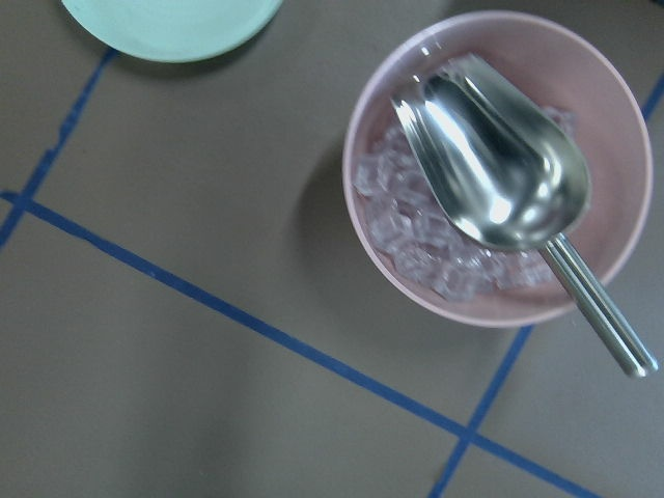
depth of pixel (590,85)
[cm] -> 33.2cm.
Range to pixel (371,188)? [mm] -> 337mm.
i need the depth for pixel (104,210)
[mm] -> 370mm.
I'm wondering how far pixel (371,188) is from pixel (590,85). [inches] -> 6.6in.
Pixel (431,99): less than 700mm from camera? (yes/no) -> Yes.
